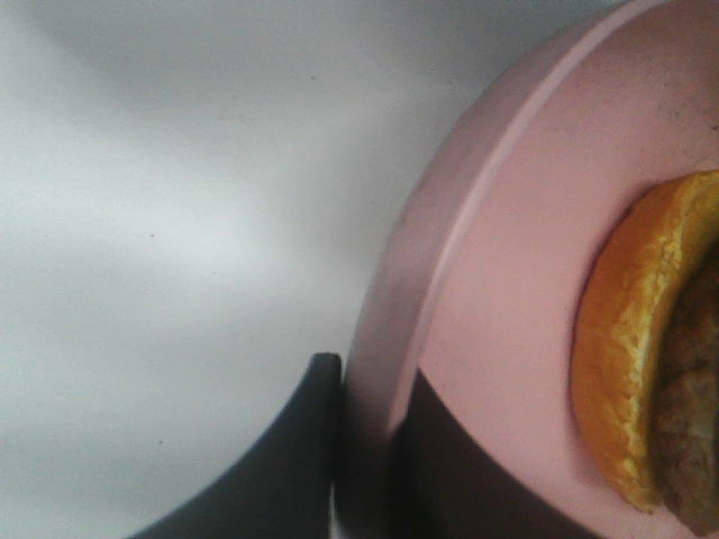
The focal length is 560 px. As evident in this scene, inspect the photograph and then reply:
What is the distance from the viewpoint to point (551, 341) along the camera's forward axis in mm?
151

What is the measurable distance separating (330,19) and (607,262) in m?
0.123

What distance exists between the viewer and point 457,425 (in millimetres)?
90

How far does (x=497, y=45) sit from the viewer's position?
228mm

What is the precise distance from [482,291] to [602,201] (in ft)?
0.149

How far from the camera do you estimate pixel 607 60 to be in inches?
5.25

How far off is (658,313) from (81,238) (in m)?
0.168

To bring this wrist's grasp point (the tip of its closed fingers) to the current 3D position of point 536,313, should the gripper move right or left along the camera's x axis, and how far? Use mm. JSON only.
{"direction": "right", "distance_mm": 46}

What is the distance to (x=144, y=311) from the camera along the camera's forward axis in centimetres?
19.3

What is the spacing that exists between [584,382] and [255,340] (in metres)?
0.117

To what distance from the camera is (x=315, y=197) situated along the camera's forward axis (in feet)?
0.688

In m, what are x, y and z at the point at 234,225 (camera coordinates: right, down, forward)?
(-0.045, -0.008, 0.199)

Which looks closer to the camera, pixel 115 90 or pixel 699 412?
pixel 699 412

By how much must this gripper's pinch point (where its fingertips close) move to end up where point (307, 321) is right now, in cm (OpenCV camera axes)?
(-2.1, -0.3, 10.0)

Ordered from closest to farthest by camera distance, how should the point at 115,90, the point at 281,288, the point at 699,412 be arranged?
the point at 699,412 < the point at 115,90 < the point at 281,288

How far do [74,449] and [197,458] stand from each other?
4.2 centimetres

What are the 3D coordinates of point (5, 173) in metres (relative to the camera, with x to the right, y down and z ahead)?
(-0.104, -0.022, 0.166)

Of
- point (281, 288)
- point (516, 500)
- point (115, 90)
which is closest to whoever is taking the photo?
point (516, 500)

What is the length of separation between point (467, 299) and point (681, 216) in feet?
0.197

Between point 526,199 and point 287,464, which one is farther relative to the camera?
point 526,199

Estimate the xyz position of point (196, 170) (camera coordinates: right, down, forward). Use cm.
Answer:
(-5.5, -2.6, 18.9)

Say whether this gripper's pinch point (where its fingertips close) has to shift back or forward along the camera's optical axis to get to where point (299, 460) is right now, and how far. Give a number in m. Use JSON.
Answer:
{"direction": "back", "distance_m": 0.043}

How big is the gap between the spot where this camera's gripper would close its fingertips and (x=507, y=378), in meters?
0.043

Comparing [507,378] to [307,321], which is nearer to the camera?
[507,378]

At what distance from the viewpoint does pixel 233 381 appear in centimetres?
21.3

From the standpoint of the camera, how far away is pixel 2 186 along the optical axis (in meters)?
0.167

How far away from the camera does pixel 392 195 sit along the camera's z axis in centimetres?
22.4
